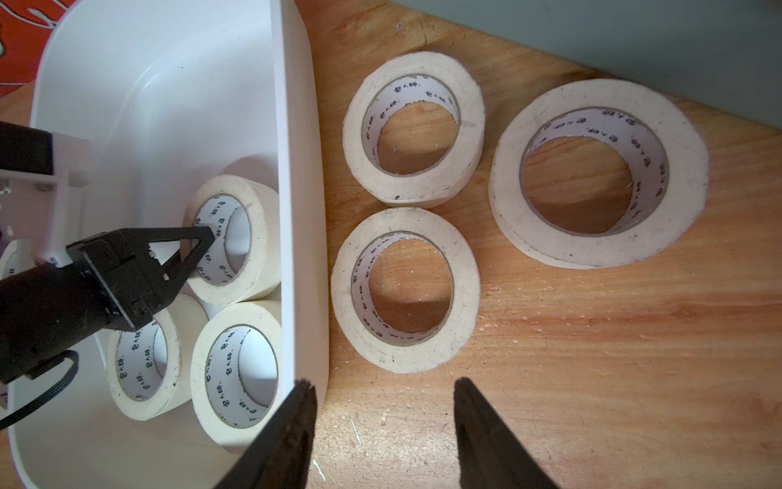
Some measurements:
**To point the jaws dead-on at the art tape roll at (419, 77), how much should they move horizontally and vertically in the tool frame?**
Right by 2.8 centimetres, then up by 9.8 centimetres.

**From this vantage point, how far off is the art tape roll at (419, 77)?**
Roughly 22.5 centimetres.

